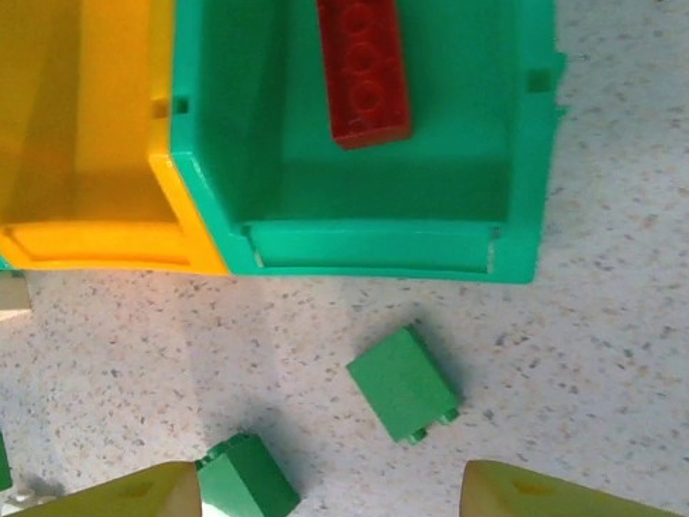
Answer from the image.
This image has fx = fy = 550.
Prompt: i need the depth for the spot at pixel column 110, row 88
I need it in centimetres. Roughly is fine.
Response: 29 cm

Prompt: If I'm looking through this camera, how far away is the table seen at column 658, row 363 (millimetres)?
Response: 214 mm

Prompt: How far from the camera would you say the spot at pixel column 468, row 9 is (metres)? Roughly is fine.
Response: 0.24 m

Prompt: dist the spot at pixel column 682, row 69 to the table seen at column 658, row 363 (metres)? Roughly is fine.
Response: 0.11 m

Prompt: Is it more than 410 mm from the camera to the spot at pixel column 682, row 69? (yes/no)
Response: no

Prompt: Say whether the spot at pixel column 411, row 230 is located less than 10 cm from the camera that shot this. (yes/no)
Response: no

